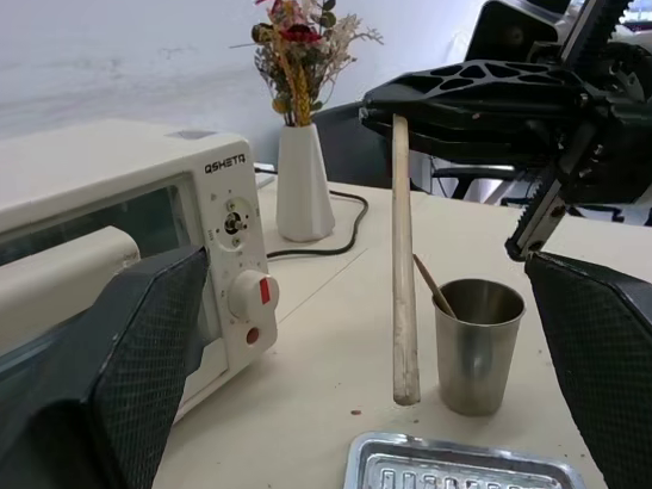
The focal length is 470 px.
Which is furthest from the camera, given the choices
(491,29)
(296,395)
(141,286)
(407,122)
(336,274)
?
(336,274)

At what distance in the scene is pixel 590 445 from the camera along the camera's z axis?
7.8 centimetres

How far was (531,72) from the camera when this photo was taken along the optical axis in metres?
0.160

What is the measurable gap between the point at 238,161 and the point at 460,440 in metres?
0.246

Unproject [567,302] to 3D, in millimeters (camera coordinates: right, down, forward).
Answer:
(45, 11, 87)

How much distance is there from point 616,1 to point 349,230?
1.719 feet

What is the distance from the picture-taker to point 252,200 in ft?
1.117

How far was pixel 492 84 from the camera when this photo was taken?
0.147 metres

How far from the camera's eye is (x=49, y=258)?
21.2 cm

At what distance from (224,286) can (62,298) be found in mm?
127

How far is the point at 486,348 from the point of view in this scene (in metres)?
0.309

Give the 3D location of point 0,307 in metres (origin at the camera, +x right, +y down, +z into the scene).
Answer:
(-0.134, 0.026, 0.195)

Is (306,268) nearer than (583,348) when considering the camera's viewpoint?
No

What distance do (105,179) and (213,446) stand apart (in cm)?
19.6

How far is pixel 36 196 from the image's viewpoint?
226 mm

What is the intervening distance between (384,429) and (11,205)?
0.266 meters

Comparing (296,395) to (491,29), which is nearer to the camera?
(491,29)

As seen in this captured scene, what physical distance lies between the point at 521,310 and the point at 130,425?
0.291 meters

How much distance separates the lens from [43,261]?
0.685 ft

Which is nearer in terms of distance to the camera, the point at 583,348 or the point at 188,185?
the point at 583,348

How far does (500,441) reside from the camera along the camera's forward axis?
1.052ft

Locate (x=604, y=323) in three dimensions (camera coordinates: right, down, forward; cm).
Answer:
(4.5, 1.3, 7.5)

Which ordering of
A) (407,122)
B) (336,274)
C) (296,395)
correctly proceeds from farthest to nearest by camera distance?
1. (336,274)
2. (296,395)
3. (407,122)
